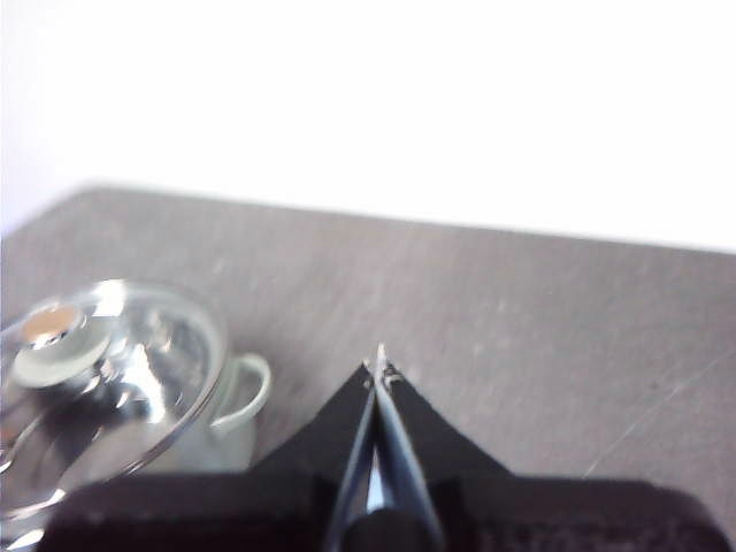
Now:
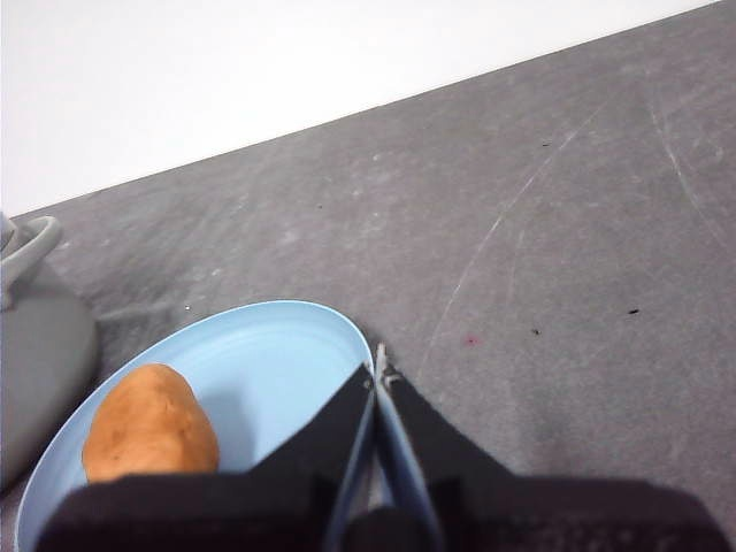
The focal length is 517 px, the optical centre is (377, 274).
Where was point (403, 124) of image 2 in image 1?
[535, 272]
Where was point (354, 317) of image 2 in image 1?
hidden
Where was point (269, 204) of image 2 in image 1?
[401, 316]
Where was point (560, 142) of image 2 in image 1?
[673, 390]
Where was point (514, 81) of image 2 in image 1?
[650, 269]
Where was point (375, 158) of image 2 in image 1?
[503, 308]
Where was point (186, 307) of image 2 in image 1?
hidden
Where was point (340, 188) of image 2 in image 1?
[466, 332]
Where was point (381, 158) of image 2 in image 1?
[508, 311]
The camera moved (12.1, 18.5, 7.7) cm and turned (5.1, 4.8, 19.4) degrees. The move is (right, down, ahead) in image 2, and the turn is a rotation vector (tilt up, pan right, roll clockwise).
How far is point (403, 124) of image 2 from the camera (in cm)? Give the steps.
Match in image 1: (535, 272)
Lens distortion: small
With the camera's turn undone = (535, 272) rotated by (-5.1, -4.8, -19.4) degrees = (488, 273)
Parallax in y = 273 - 124 = 149 px
Pixels from centre = 273 - 274 = -1 px
Depth = (focal length * move down - pixels from centre * move ahead) / parallax = (517 * 18.5 - (-1) * 7.7) / 149 = (9564.5 - (-7.7)) / 149 = 9572.2 / 149 = 64.2 cm
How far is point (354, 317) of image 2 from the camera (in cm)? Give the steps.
Match in image 1: hidden, so can't triangulate
Depth: about 35.8 cm
